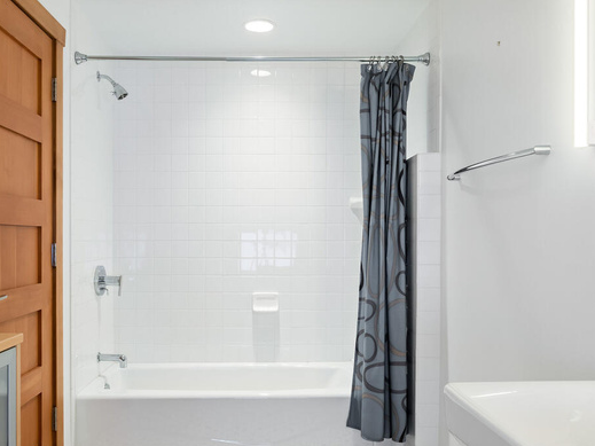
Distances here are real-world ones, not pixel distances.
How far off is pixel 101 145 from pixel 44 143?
0.85m

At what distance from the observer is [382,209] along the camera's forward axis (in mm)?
2700

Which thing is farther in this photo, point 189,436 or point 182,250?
point 182,250

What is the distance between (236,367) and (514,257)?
74.6 inches

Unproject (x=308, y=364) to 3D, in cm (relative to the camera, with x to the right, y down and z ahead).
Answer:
(6, 84, 333)

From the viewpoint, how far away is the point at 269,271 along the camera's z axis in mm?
3519

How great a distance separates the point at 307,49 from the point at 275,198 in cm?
92

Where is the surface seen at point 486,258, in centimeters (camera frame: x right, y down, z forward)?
(68, 13, 208)

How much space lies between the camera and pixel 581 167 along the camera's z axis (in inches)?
59.2

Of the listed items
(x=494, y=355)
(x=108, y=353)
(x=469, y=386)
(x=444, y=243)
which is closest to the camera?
(x=469, y=386)

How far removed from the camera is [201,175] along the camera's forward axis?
137 inches

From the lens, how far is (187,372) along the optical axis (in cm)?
316

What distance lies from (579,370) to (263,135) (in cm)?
243

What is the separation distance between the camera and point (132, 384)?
3099mm

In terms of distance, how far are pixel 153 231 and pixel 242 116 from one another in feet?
2.97

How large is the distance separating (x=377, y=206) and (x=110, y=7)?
1.60m

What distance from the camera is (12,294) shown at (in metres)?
2.00

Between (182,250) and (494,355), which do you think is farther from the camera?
(182,250)

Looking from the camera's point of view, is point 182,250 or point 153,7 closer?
point 153,7

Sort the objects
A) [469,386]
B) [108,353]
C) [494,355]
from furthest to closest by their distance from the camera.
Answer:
[108,353] > [494,355] > [469,386]

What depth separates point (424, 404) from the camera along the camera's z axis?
8.48ft

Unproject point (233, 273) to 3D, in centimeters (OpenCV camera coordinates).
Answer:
(-41, 32, 350)

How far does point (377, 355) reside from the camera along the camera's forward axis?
8.62 ft
